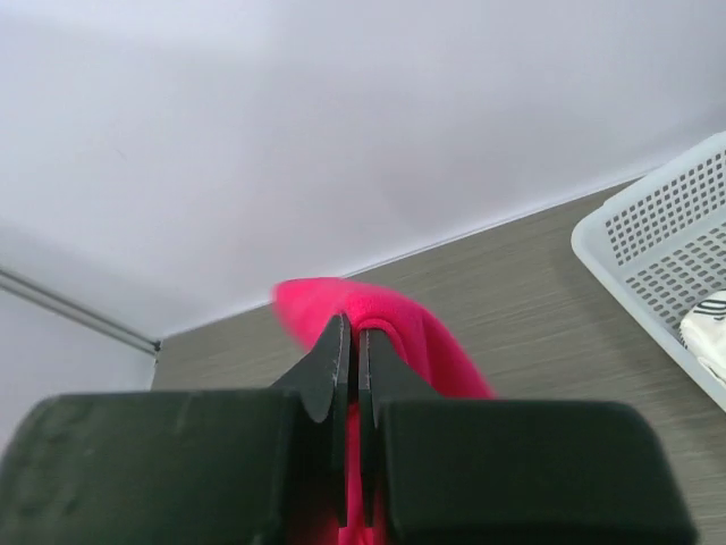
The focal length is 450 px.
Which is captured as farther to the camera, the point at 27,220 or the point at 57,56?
the point at 27,220

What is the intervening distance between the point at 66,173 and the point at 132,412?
0.705m

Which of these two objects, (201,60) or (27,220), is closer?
(201,60)

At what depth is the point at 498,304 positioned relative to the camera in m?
0.625

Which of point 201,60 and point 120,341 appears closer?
point 201,60

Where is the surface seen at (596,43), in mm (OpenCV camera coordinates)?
(255, -251, 483)

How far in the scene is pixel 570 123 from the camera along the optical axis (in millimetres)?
567

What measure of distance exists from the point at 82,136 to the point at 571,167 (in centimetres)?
65.5

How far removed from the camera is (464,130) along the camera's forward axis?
56.9 cm

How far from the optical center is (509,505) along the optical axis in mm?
30

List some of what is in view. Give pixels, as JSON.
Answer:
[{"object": "crimson cloth", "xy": [423, 337]}, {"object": "white dark-printed t-shirt", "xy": [709, 329]}]

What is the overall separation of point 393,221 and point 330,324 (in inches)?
22.98

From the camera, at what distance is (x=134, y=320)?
3.028 feet

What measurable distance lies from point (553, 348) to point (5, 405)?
853 millimetres

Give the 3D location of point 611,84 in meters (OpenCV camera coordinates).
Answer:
(0.295, -0.224, 0.525)

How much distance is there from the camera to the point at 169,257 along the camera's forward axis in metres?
0.756

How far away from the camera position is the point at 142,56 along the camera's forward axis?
0.478 meters

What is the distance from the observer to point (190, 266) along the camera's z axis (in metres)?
0.778
